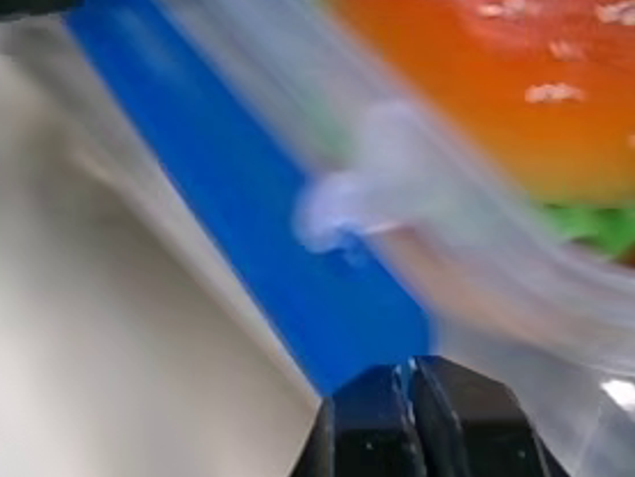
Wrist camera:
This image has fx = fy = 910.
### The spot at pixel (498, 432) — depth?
73 millimeters.

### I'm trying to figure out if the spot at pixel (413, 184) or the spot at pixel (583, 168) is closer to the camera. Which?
The spot at pixel (413, 184).

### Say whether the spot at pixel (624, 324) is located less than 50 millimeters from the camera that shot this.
Nope.

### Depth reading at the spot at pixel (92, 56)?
158 millimeters.

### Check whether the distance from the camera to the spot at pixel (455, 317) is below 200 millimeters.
Yep.

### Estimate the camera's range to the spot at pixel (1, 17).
163 millimeters.

